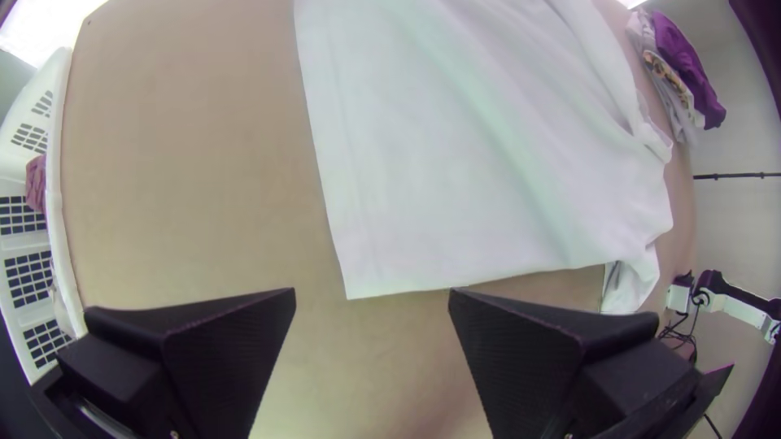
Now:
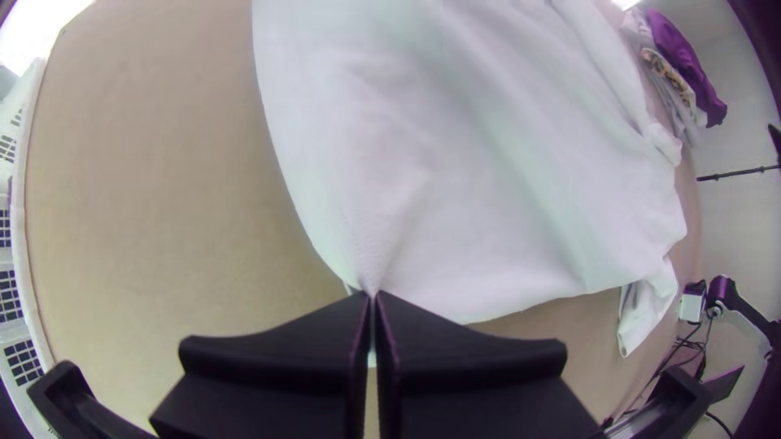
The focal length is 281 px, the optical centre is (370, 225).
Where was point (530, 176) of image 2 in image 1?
[520, 168]
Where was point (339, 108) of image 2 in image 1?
[365, 108]
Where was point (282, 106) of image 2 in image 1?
[318, 104]
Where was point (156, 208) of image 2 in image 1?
[206, 187]
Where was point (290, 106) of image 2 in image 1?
[324, 105]
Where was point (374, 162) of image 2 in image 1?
[393, 153]
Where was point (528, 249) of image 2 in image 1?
[516, 228]
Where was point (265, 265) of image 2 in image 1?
[303, 233]
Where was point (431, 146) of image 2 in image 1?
[438, 141]
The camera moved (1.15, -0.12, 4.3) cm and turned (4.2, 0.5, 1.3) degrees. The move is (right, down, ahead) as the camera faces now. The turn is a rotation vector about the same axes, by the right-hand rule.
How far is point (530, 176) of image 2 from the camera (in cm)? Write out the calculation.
Match in image 1: (520, 168)
Lens distortion: too large to triangulate
Estimated depth ≈ 18.3 cm
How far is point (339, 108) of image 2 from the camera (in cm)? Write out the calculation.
Match in image 1: (365, 108)
Lens distortion: too large to triangulate
Estimated depth ≈ 16.0 cm
